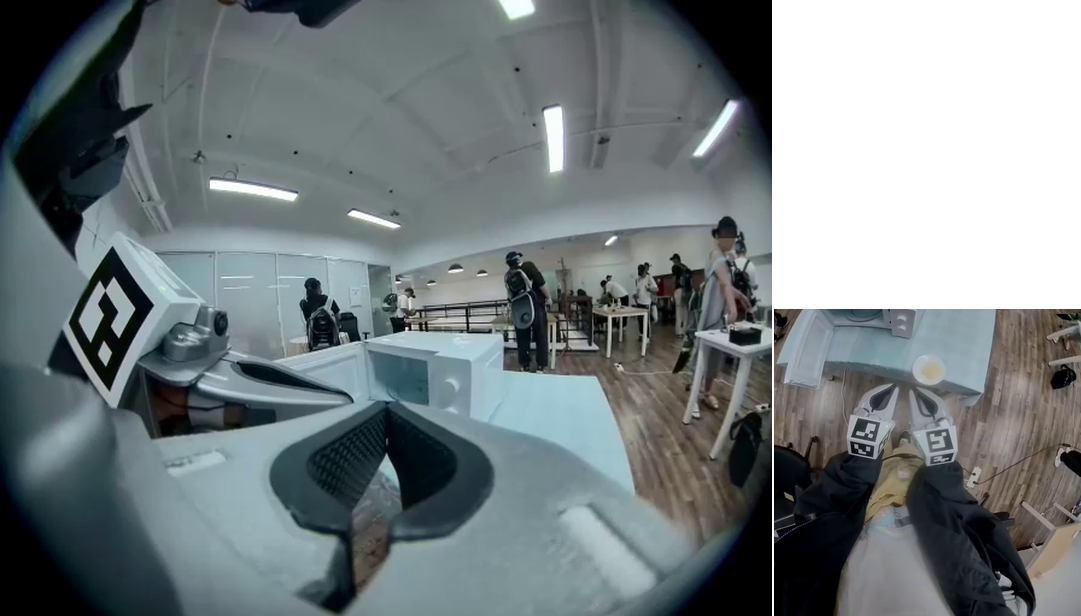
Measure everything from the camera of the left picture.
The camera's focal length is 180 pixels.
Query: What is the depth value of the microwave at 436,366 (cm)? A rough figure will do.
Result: 42
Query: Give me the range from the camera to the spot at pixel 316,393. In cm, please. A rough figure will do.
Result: 11
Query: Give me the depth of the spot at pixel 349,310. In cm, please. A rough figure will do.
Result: 426
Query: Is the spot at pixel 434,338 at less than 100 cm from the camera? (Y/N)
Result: Y.
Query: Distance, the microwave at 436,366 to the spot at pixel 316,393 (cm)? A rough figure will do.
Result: 36
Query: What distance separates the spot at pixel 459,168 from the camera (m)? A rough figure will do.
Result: 2.86
